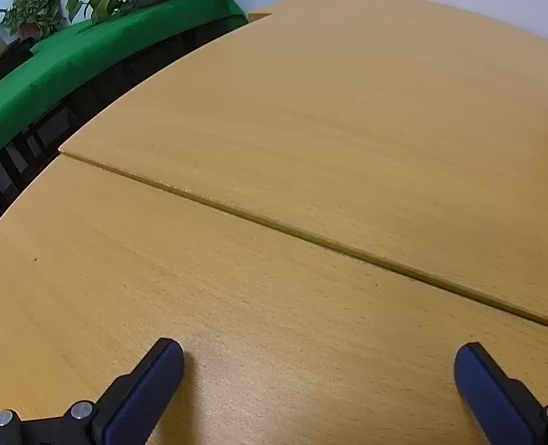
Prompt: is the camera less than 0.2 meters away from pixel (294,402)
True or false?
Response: true

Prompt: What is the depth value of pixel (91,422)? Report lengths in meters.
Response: 0.063 meters

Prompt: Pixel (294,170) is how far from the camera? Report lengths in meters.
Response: 0.179 meters

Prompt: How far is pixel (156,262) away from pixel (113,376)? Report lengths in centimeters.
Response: 5.9 centimeters

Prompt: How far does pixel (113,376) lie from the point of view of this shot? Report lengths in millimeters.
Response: 114 millimeters

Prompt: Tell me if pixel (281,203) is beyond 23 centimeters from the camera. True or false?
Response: false

